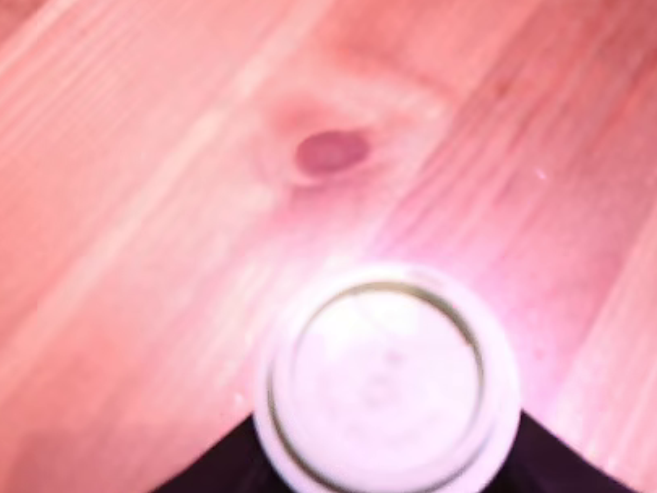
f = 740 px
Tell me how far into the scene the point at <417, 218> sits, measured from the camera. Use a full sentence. Relative to the camera, the point at <417, 218> sits at a depth of 0.153 meters.
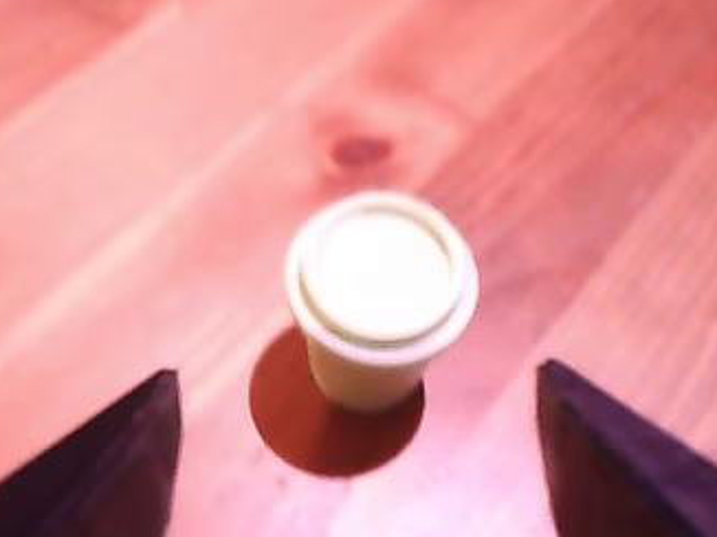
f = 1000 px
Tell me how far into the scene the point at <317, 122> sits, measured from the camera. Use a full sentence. Relative to the camera, the point at <317, 122> sits at a depth of 0.257 meters.
